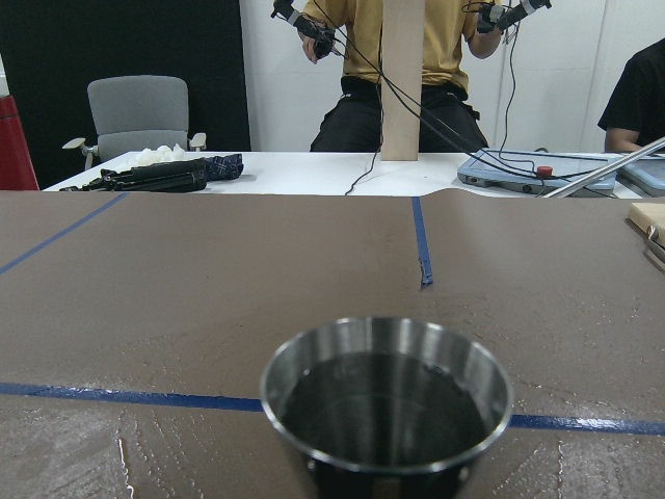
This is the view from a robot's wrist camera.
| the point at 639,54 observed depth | 148.7 centimetres |
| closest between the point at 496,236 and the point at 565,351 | The point at 565,351 |
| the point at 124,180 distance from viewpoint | 92.7 centimetres |
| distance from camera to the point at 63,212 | 61.4 centimetres |
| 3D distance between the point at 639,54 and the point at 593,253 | 137.7 centimetres |
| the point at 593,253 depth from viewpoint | 47.0 centimetres |
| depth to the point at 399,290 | 41.1 centimetres |
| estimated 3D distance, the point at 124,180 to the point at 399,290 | 71.1 centimetres |
